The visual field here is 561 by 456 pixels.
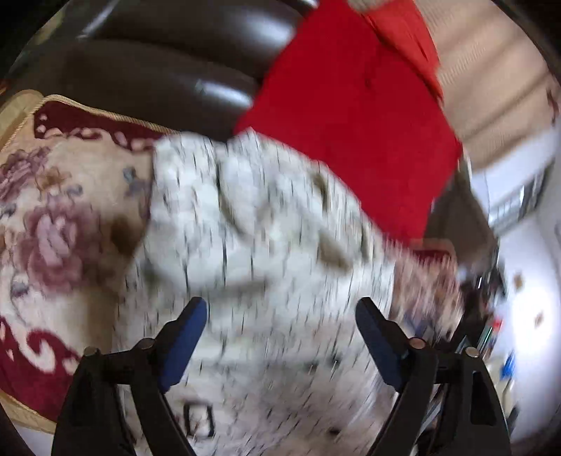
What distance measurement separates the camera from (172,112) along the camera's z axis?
0.298 m

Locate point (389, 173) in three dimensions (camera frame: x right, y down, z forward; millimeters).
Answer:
(307, -188, 527)

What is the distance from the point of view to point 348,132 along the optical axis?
0.438 m

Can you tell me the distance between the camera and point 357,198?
21.00 inches

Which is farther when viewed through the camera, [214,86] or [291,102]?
[291,102]

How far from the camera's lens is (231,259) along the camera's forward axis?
251mm

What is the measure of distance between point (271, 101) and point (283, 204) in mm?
216

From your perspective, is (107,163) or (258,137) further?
(258,137)

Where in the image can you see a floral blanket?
(52, 217)

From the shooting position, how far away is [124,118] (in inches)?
10.16

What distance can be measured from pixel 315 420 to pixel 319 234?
0.286 meters

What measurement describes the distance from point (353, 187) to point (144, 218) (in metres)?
0.469

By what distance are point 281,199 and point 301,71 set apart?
28.0cm

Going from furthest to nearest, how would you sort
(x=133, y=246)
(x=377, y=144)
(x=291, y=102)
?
(x=377, y=144), (x=291, y=102), (x=133, y=246)

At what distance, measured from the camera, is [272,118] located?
0.377 meters

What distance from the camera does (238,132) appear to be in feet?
1.206

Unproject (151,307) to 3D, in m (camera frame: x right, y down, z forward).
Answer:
(-0.123, 0.064, 0.173)

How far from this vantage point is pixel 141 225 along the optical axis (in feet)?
0.700
